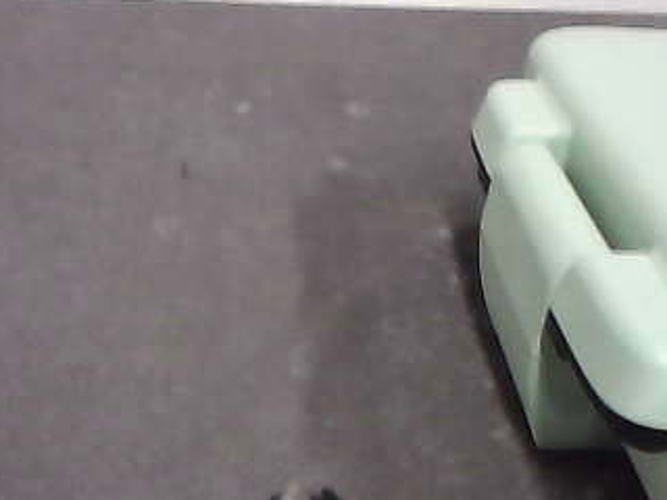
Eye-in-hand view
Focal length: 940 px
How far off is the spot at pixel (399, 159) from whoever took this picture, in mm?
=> 482 millimeters
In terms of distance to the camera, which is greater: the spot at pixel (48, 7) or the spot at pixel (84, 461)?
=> the spot at pixel (48, 7)
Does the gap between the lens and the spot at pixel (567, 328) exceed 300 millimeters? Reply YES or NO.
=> NO
